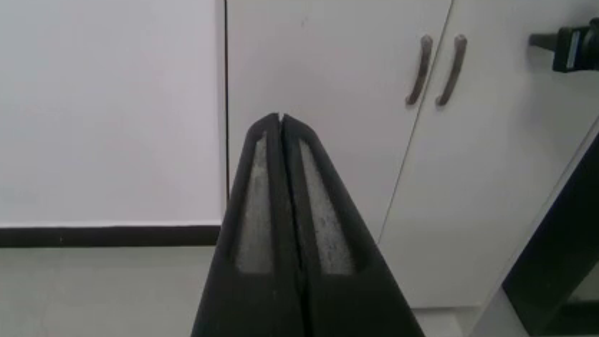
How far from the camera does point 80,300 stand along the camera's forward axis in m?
1.041

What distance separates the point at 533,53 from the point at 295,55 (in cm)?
28.5

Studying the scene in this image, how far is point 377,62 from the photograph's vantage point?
1.859 feet

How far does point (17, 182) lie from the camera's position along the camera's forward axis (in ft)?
3.210

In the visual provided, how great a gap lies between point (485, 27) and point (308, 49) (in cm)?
20.0

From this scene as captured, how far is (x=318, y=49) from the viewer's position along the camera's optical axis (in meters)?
0.540

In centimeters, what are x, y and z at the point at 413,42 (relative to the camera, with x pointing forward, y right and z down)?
(55.6, 12.9, -14.5)

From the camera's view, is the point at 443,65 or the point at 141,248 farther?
the point at 141,248

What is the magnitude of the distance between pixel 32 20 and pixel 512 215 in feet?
2.790

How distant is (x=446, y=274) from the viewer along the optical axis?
90.4cm

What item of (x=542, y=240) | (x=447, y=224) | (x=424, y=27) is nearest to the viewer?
(x=424, y=27)

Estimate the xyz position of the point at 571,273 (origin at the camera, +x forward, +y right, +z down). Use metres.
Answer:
(0.933, 0.492, 0.190)

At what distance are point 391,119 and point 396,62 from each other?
87 mm

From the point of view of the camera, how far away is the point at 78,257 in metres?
1.110

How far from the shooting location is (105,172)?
0.992 m

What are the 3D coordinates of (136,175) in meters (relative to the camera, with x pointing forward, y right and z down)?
(1.008, -0.356, 0.015)

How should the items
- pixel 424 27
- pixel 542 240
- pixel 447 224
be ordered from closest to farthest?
pixel 424 27, pixel 447 224, pixel 542 240

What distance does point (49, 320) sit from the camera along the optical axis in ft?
3.290

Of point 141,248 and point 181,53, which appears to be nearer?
point 181,53

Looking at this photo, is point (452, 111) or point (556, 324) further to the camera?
point (556, 324)

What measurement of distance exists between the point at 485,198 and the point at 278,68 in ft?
1.331

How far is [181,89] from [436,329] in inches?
29.20

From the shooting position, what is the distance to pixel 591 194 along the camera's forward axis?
0.872 metres
